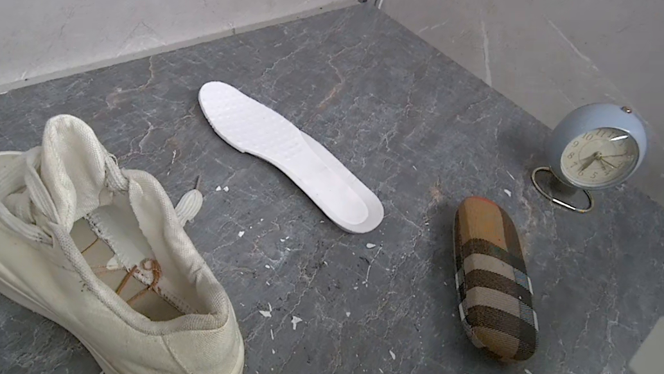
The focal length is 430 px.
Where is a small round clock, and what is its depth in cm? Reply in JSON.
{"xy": [597, 141], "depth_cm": 46.2}
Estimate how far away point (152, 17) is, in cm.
52.8
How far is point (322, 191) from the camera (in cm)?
42.3
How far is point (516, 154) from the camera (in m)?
0.549
